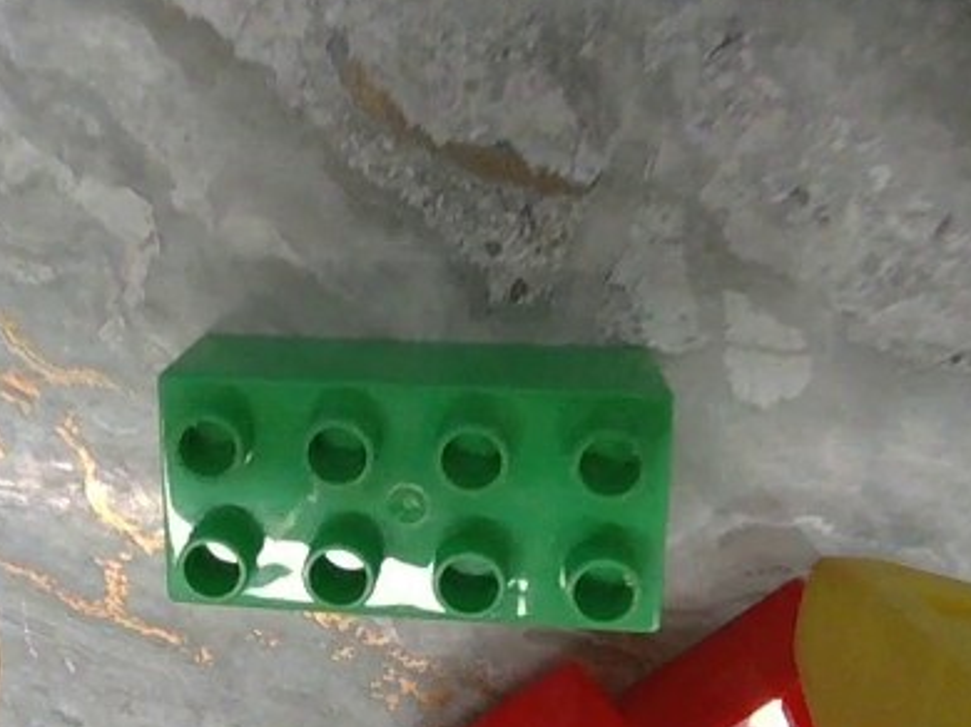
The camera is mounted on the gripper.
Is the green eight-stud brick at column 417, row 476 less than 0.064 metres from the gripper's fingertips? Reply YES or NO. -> YES.
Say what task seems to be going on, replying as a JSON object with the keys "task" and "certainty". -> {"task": "possibly picking up or handling toy building bricks", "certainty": "low"}
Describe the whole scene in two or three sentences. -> A green toy building brick with two rows of four hollow studs lies on a grey, stone-patterned surface with orange-brown veins. In the bottom right corner, red and yellow plastic-looking pieces are partly in view. Bright light reflects off the lower part of the green brick.
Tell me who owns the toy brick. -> Can't tell from the photo.
